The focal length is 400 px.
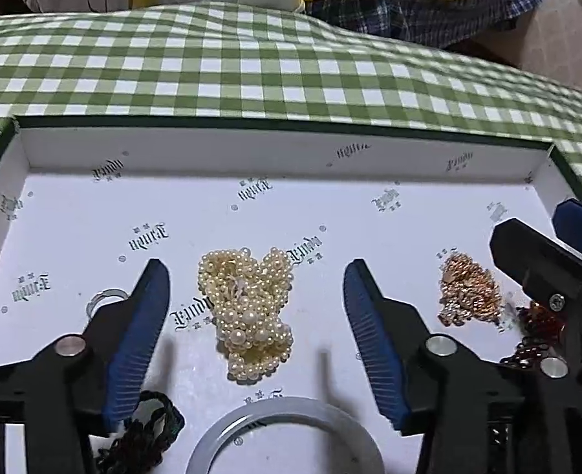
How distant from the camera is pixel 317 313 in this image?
6.65 inches

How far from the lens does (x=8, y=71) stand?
0.223 m

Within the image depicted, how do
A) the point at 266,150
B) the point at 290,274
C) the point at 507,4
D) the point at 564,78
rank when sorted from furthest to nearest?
the point at 564,78, the point at 507,4, the point at 266,150, the point at 290,274

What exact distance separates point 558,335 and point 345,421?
125 mm

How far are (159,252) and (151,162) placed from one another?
50 millimetres

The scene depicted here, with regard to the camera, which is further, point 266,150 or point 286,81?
point 286,81

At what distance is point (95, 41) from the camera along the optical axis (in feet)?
0.850

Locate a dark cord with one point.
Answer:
[138, 445]

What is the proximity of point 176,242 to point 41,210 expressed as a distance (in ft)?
0.236

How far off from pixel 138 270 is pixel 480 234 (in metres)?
0.182

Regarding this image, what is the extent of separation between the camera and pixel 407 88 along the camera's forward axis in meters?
0.278

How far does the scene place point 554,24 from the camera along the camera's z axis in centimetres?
118.5

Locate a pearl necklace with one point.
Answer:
(251, 309)

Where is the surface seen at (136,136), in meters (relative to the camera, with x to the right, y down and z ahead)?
(-0.074, -0.047, 0.178)

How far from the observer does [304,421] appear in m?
0.140

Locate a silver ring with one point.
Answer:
[106, 303]

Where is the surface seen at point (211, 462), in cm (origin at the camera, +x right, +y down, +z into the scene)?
(-2.5, 7.9, 12.1)

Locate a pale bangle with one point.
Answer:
(287,465)

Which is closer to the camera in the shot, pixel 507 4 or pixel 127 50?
pixel 127 50

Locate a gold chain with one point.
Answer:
(468,290)

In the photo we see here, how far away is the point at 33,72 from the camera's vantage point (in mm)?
228

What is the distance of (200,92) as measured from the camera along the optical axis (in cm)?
24.7

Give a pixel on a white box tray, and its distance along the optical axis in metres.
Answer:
[290, 147], 0.198 metres
